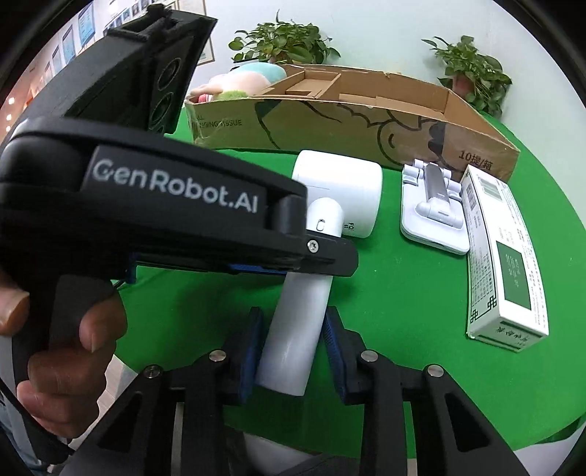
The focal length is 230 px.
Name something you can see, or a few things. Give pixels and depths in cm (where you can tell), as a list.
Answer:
- white folding stand (432, 212): 15.3 cm
- printed carton (505, 264)
- open cardboard box (352, 121): 19.5 cm
- soft toy (242, 82): 23.1 cm

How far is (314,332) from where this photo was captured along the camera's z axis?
10.0 centimetres

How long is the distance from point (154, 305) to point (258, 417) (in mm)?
108

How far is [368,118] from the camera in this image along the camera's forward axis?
18.6 centimetres

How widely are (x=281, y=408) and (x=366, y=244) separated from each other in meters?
0.126

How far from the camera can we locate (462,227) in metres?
0.149

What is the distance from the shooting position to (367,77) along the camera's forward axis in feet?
1.233

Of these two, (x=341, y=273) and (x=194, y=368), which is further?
(x=341, y=273)

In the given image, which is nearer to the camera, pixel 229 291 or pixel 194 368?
pixel 194 368

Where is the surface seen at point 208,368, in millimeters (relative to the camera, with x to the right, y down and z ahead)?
(-30, 40, 67)

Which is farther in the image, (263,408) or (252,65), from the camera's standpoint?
(252,65)

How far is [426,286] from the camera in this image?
13.7cm

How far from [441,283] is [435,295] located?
0.013 meters

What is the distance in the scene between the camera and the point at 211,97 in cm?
22.9

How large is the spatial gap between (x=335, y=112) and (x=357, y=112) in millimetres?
22

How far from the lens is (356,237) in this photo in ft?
0.547

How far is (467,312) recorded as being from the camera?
0.397ft

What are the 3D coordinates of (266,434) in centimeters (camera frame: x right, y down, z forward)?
(-1.4, 9.6, 9.1)
